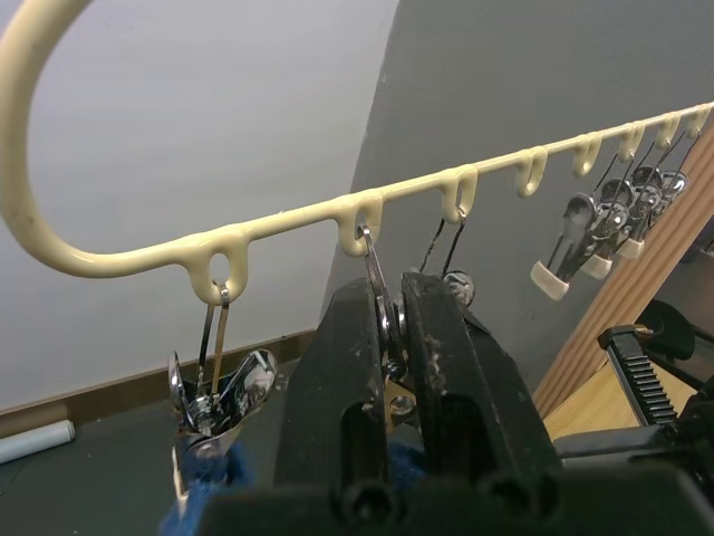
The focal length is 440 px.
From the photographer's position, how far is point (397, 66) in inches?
34.00

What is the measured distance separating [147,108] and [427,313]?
2.409 feet

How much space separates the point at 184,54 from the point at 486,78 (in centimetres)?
48.5

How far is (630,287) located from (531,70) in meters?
0.387

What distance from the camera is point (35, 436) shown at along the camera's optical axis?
827 millimetres

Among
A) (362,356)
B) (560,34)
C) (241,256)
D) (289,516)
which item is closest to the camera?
(289,516)

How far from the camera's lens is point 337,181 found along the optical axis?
987 millimetres

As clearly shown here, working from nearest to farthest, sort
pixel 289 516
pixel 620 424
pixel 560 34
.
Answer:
pixel 289 516, pixel 620 424, pixel 560 34

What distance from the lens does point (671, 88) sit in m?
0.545

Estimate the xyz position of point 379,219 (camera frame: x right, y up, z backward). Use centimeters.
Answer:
(0.4, 1.3, -11.9)

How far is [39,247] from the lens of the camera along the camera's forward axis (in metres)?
0.093

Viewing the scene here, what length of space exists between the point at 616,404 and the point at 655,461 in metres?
0.351

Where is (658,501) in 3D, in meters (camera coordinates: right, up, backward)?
(0.031, -0.025, -0.046)

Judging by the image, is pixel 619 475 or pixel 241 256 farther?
pixel 241 256

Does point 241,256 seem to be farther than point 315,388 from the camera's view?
Yes

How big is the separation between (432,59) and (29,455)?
3.510ft

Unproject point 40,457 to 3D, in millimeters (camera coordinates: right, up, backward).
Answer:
(-628, -369, -830)

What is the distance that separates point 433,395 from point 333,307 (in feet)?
0.102

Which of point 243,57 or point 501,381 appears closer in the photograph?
point 501,381

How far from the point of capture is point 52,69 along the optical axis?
582mm

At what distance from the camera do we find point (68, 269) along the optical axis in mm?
98

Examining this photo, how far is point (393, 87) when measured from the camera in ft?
2.888

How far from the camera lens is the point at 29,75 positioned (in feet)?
0.360
